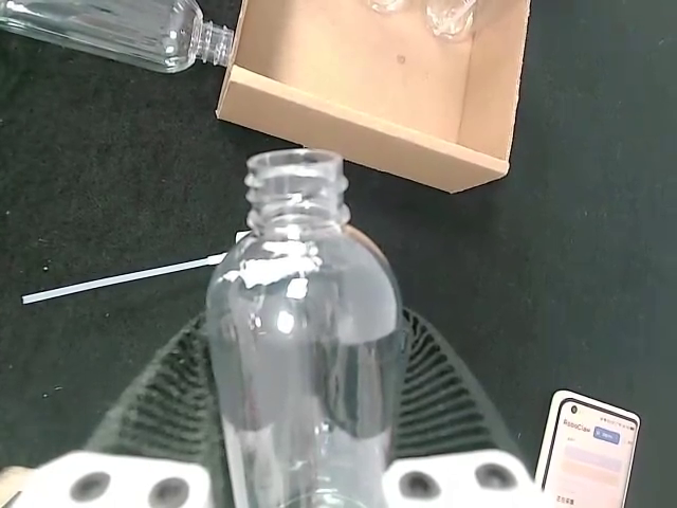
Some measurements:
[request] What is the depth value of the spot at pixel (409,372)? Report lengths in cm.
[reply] 10.4
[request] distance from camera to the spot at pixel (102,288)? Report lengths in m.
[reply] 0.228
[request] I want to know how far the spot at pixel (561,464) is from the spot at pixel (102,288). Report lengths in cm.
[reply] 28.9
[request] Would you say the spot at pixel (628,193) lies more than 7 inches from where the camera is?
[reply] Yes.
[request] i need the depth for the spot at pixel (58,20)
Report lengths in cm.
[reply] 22.5
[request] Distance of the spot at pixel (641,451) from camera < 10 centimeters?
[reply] No.
